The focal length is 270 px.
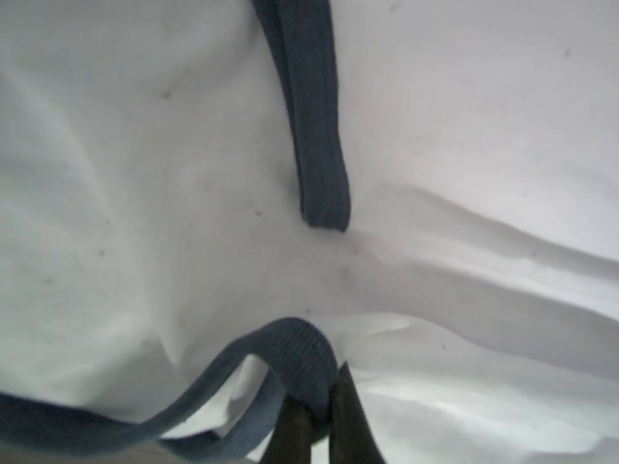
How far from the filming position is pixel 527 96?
105 mm

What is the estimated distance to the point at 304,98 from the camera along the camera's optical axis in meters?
0.090

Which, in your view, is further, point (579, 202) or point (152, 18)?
point (579, 202)

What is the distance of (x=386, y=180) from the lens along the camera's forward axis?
10.4 centimetres

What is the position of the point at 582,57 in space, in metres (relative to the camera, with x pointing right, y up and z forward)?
(0.110, 0.066, 0.105)

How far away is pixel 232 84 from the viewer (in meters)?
0.088

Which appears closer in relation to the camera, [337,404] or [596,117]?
[337,404]

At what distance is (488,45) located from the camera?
10.0cm

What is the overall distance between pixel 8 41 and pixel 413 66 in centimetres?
13.0

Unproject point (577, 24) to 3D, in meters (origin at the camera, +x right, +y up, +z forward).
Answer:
(0.105, 0.076, 0.102)

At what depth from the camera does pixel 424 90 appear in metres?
0.098

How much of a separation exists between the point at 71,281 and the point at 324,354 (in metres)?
0.087

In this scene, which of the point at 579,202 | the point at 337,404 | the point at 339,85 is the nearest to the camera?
the point at 337,404

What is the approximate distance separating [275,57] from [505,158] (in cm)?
9.9

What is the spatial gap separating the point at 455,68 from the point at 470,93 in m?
0.011

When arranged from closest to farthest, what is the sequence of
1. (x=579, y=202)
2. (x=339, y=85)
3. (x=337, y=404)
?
(x=337, y=404) → (x=339, y=85) → (x=579, y=202)

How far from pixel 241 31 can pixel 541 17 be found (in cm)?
11.3

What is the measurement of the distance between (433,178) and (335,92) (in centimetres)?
5.0

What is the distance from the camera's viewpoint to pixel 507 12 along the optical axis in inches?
3.85

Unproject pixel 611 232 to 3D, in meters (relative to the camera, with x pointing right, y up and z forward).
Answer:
(0.142, 0.000, 0.124)

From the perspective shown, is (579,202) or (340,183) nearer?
(340,183)

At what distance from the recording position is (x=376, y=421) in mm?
125

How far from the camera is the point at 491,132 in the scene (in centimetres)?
10.7
